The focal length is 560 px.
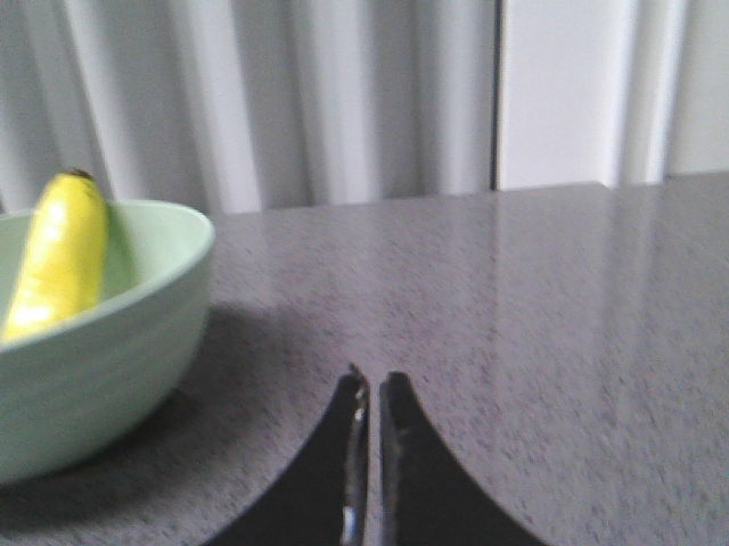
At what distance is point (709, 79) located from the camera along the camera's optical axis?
0.600 metres

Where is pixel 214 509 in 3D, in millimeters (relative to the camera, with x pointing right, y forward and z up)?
(-66, 239, -105)

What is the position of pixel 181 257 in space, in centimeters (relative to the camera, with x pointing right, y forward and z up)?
(-11.1, 33.0, 0.2)

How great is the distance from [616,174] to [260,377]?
47.5 centimetres

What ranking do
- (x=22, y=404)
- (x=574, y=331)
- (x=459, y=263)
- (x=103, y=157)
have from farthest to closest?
(x=103, y=157) → (x=459, y=263) → (x=574, y=331) → (x=22, y=404)

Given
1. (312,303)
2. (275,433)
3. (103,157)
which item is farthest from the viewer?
(103,157)

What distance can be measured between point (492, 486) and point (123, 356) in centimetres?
16.2

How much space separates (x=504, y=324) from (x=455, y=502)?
0.302 m

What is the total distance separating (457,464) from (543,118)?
590 millimetres

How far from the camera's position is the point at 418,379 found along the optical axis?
31.4cm

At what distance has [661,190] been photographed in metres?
0.590

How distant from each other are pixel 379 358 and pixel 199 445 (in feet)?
0.369

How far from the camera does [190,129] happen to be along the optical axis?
2.112 feet

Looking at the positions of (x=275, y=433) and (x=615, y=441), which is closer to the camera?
(x=615, y=441)

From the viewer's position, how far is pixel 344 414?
0.095 m

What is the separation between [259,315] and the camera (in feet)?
1.325

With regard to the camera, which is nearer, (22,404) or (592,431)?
(22,404)

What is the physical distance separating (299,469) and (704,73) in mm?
674

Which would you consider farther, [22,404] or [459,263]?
[459,263]

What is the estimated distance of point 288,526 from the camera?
0.219 feet

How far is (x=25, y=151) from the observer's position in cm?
63.1

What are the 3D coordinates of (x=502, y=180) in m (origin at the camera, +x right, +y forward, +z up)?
(0.153, 0.640, 0.093)

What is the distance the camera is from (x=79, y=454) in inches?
9.73
